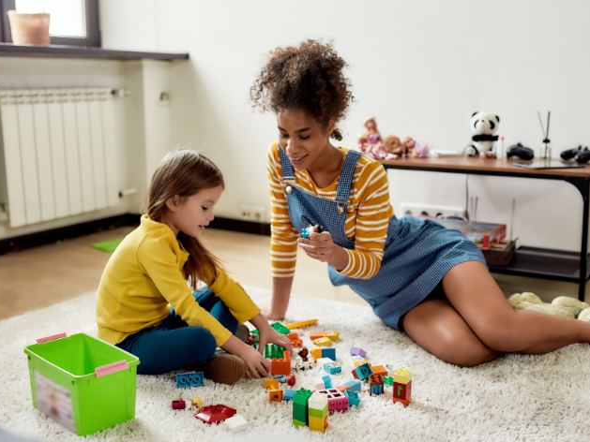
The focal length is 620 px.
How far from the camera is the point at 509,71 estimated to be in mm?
2432

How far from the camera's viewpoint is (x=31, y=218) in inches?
110

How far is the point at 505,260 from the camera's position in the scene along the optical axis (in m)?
2.17

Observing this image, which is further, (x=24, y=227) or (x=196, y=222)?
(x=24, y=227)

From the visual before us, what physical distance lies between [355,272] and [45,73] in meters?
2.00

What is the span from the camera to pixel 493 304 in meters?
1.55

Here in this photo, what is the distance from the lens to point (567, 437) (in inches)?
48.5

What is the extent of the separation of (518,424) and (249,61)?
2.25 meters

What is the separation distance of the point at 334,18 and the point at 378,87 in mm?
383

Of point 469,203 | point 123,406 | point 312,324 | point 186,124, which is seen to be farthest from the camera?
point 186,124

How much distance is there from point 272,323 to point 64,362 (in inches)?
24.1

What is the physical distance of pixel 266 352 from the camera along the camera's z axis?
1579 mm

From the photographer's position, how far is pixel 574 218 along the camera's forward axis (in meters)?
2.40

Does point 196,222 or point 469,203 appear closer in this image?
point 196,222

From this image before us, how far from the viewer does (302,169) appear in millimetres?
1666

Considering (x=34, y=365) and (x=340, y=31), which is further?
(x=340, y=31)

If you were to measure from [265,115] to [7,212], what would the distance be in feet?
4.10

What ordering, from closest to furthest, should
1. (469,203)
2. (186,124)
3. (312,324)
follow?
(312,324) < (469,203) < (186,124)

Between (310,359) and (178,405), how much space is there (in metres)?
0.40

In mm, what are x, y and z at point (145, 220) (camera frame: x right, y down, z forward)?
(-348, -1, 1463)

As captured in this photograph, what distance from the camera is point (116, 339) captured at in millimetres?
1448

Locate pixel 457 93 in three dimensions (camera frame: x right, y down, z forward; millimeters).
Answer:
(676, -534, 2551)

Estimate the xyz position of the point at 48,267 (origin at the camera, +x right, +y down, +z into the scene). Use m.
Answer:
(-1.01, 0.19, 2.57)
